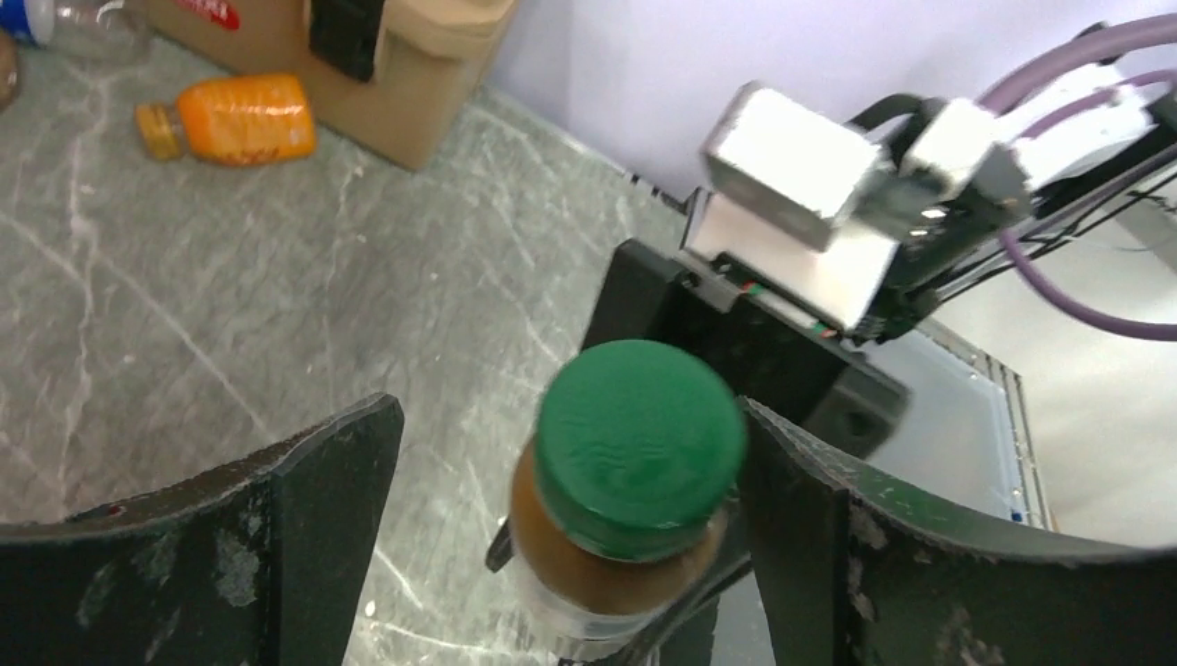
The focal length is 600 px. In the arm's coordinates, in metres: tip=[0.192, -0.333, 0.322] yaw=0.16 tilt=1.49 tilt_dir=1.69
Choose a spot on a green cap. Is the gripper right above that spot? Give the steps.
Green cap: pixel (639, 430)
Going straight down, the gripper lands at: (562, 407)
Gap right in the image ≈ 0.000 m
Gap up in the image ≈ -0.022 m
Image right, in the arm's axes = (cos(yaw), sin(yaw)) = (cos(0.16), sin(0.16)) = (0.987, 0.159)
Image up, in the arm's axes = (-sin(yaw), cos(yaw)) = (-0.159, 0.987)
Move = gap right × image right + gap up × image up = 0.000 × (0.987, 0.159) + (-0.022) × (-0.159, 0.987) = (0.003, -0.022) m
Target = tip + move = (0.192, -0.333) + (0.003, -0.022) = (0.195, -0.355) m
Length of the move = √(0.003² + (-0.022)²) = 0.022 m
Lined up (within 0.02 m)? 0.022 ≥ 0.02, so no
